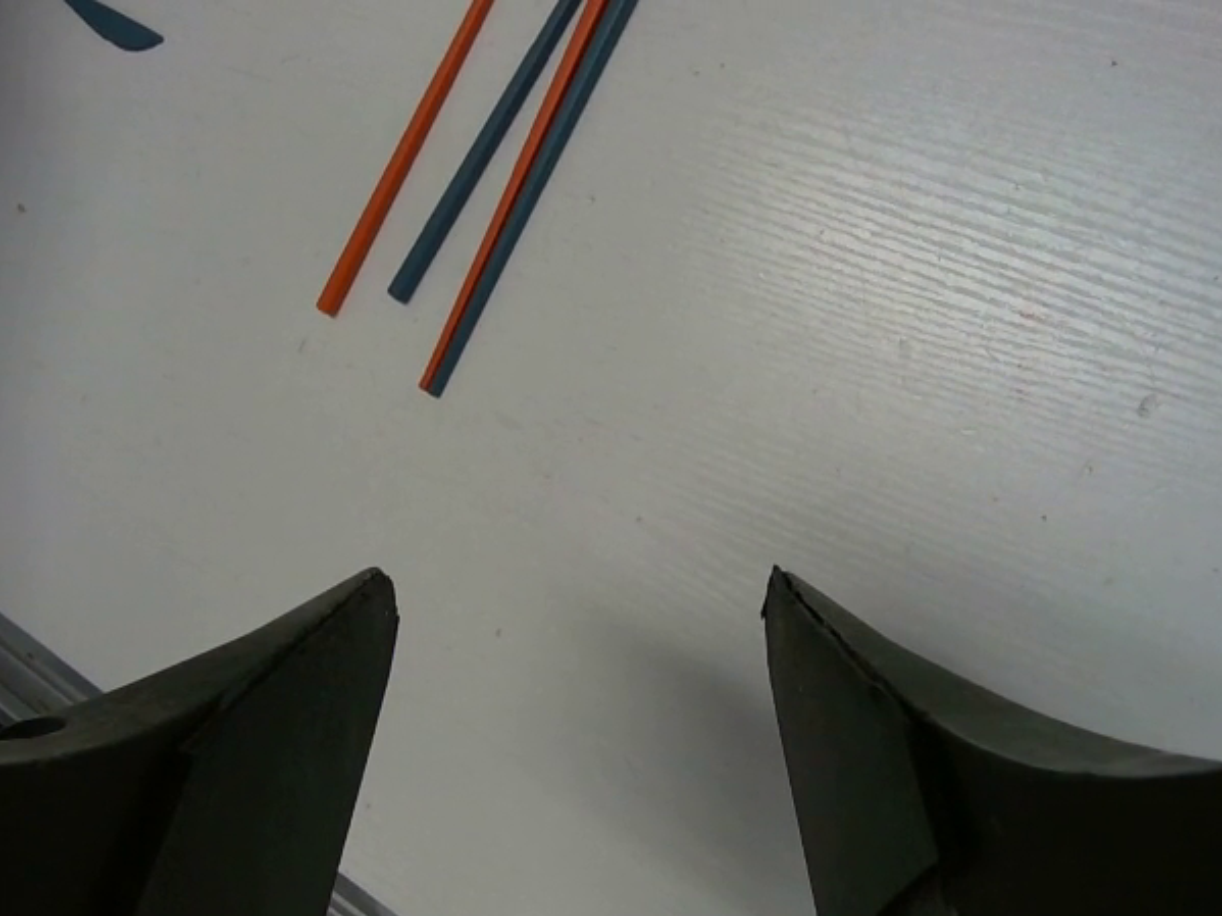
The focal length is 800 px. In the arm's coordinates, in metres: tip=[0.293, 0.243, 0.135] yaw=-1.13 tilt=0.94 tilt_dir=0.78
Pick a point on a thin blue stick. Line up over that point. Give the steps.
Thin blue stick: at (464, 182)
Spot straight below the gripper: (745, 546)
Error right in the picture: about -0.103 m
Error up in the picture: about 0.129 m
Picture right, in the arm's axes = (cos(yaw), sin(yaw)) = (cos(-1.13), sin(-1.13)) = (0.427, -0.904)
Picture up, in the arm's axes = (-sin(yaw), cos(yaw)) = (0.904, 0.427)
Move = error right * picture right + error up * picture up = -0.103 * (0.427, -0.904) + 0.129 * (0.904, 0.427) = (0.073, 0.148) m
Goal = tip + move = (0.293, 0.243) + (0.073, 0.148) = (0.366, 0.391) m
Distance to move = sqrt(0.073^2 + 0.148^2) = 0.165 m
Lined up to begin with (within 0.02 m)? 0.165 >= 0.02, so no
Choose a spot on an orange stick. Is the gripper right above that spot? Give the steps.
Orange stick: at (351, 260)
Spot straight below the gripper: (745, 546)
Error right in the picture: about -0.155 m
Error up in the picture: about 0.106 m
Picture right, in the arm's axes = (cos(yaw), sin(yaw)) = (cos(-1.13), sin(-1.13)) = (0.427, -0.904)
Picture up, in the arm's axes = (-sin(yaw), cos(yaw)) = (0.904, 0.427)
Move = error right * picture right + error up * picture up = -0.155 * (0.427, -0.904) + 0.106 * (0.904, 0.427) = (0.030, 0.185) m
Goal = tip + move = (0.293, 0.243) + (0.030, 0.185) = (0.323, 0.428) m
Distance to move = sqrt(0.030^2 + 0.185^2) = 0.187 m
Lined up (within 0.02 m)? 0.187 >= 0.02, so no
